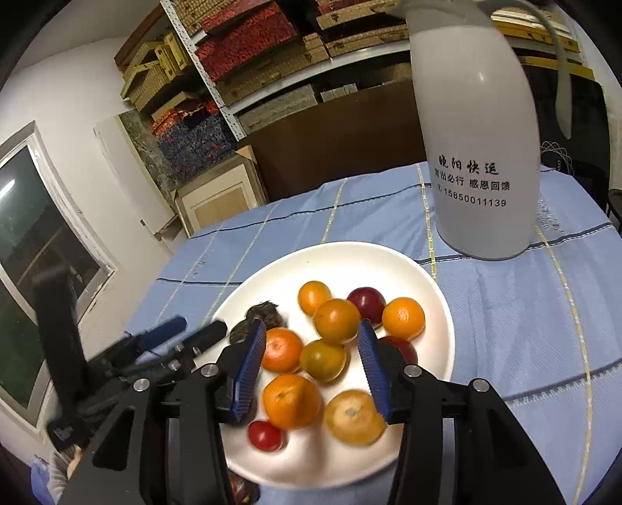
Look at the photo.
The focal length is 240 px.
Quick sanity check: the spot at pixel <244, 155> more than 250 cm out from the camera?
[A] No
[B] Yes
[A] No

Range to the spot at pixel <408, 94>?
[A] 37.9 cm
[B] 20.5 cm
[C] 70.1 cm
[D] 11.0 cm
[C] 70.1 cm

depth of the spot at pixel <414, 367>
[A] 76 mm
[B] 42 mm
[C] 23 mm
[A] 76 mm

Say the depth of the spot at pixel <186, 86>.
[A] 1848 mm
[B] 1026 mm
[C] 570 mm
[B] 1026 mm

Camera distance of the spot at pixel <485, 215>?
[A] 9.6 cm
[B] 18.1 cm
[B] 18.1 cm

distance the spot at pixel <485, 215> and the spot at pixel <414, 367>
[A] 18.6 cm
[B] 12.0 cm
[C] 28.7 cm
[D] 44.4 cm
[A] 18.6 cm

